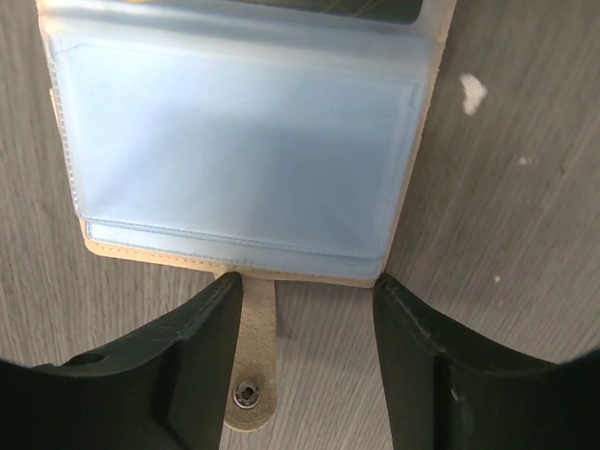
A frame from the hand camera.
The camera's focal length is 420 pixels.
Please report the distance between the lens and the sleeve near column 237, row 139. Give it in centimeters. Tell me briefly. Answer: Close to 11.4 cm.
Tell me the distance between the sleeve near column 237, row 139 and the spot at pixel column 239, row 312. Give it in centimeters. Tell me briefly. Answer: Just about 5.6 cm.
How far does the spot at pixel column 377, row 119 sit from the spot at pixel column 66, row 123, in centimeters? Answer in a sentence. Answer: It's about 8.5 cm.
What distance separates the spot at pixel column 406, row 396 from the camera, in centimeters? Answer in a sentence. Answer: The depth is 9.1 cm.
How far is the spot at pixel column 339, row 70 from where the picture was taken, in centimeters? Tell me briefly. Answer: 10.4 cm, roughly.
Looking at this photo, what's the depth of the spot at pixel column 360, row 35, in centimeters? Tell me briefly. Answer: 10.0 cm from the camera.
